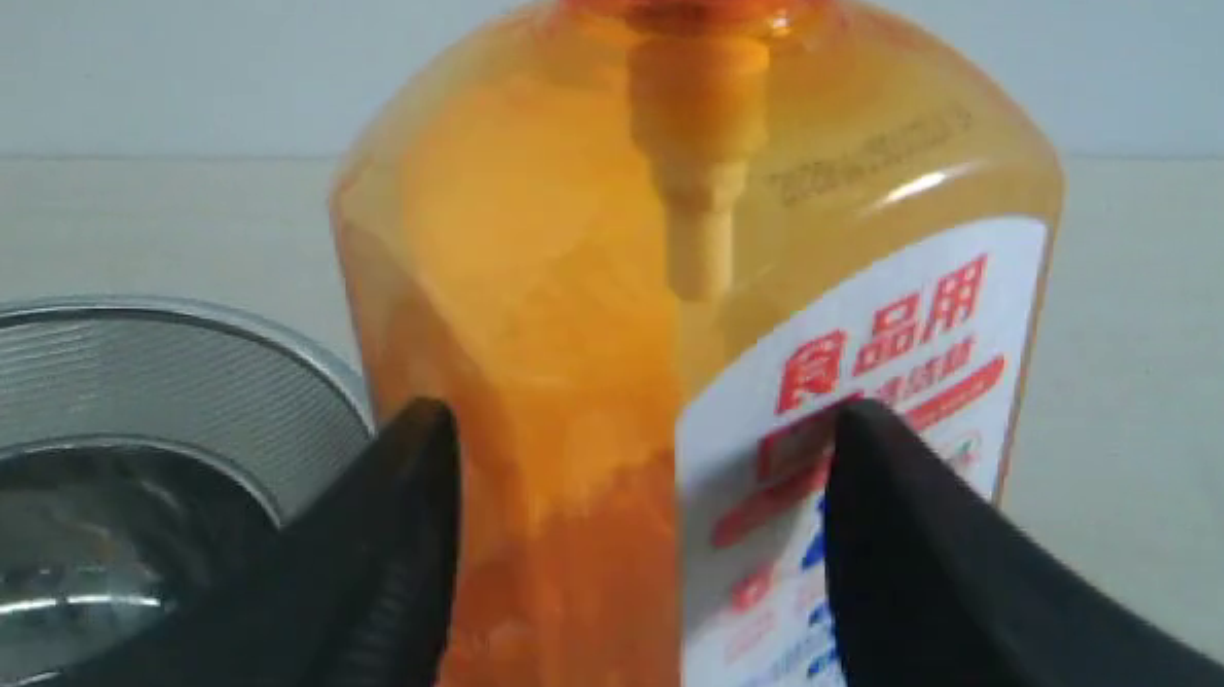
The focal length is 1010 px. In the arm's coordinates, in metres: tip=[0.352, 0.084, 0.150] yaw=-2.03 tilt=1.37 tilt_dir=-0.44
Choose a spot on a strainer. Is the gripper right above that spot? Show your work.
Strainer: pixel (147, 369)
Spot straight below the gripper: below the picture
Error right in the picture ≈ -0.147 m
Error up in the picture ≈ 0.136 m
Picture right, in the arm's axes = (cos(yaw), sin(yaw)) = (cos(-2.03), sin(-2.03)) = (-0.443, -0.896)
Picture up, in the arm's axes = (-sin(yaw), cos(yaw)) = (0.896, -0.443)
Move = error right × picture right + error up × picture up = -0.147 × (-0.443, -0.896) + 0.136 × (0.896, -0.443) = (0.187, 0.071) m
Target = tip + move = (0.352, 0.084) + (0.187, 0.071) = (0.539, 0.155) m
Length of the move = √(0.187² + 0.071²) = 0.200 m
Lined up (within 0.02 m)? 0.200 ≥ 0.02, so no
